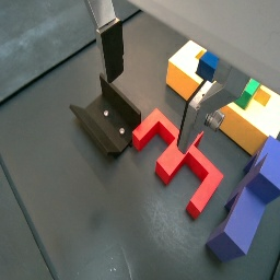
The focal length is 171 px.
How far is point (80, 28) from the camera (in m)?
0.473
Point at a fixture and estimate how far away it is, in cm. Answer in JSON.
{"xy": [107, 124], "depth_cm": 36.1}
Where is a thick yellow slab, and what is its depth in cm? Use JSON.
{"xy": [185, 76], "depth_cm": 36.2}
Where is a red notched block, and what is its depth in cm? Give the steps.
Location: (175, 154)
Opposite edges: (159, 177), (198, 144)
Size in the image = sqrt((198 - 159)^2 + (177 - 144)^2) = 51 px
True size: about 9.7 cm
Distance from the camera = focal length * true size / size in the image = 171 * 9.7 / 51 = 32.5 cm
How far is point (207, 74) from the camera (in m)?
0.342
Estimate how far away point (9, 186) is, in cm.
29.6
